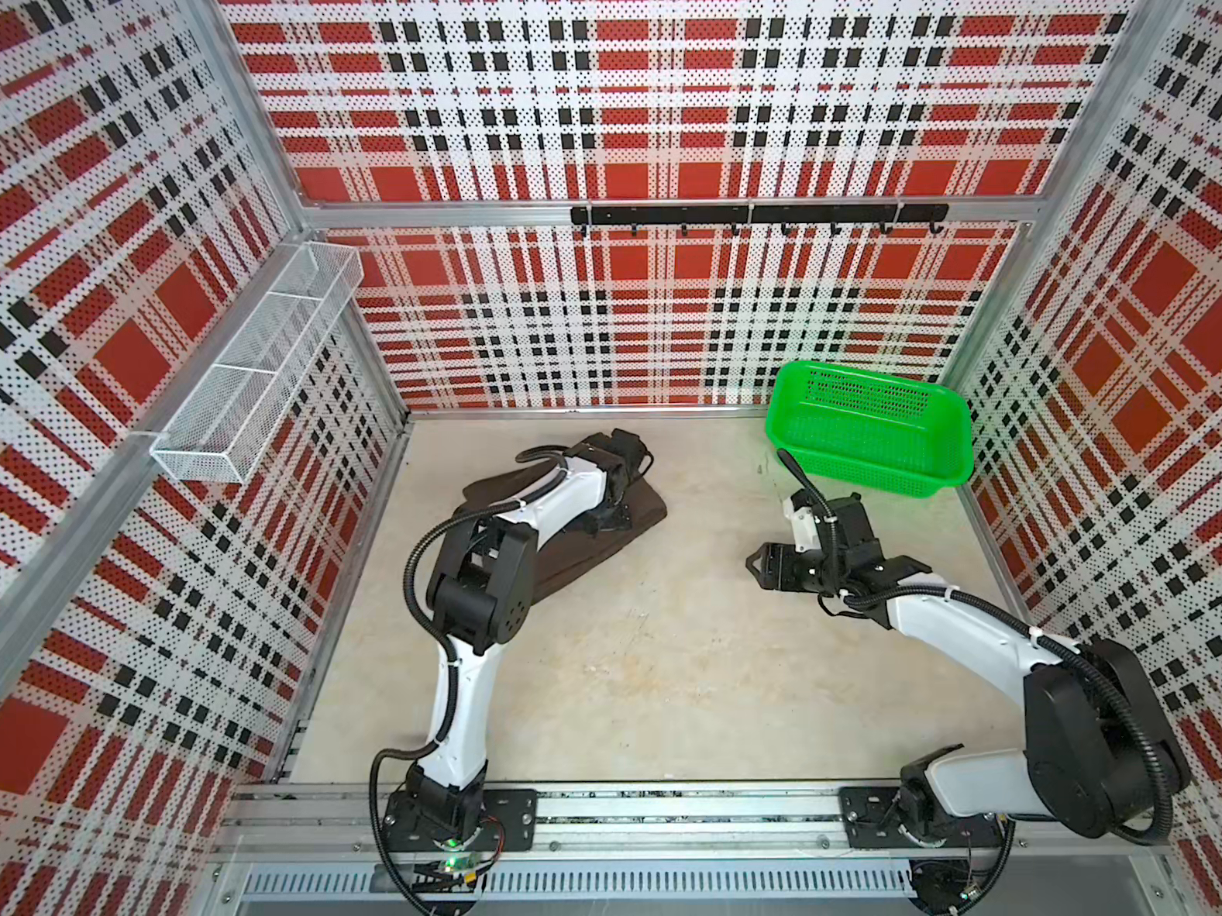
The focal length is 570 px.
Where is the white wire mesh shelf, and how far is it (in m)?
(222, 431), 0.702 m
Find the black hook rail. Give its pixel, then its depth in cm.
(683, 215), 90.8 cm
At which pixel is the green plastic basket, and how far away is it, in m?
(896, 432), 1.195 m
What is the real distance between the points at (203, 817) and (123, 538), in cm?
38.2
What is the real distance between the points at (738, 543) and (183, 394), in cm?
84.8
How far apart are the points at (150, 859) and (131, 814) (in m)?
0.065
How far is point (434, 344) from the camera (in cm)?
115.4
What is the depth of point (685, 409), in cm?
129.4
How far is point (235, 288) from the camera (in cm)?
80.1
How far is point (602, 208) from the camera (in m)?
0.904
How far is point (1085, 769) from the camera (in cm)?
42.1
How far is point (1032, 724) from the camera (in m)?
0.456
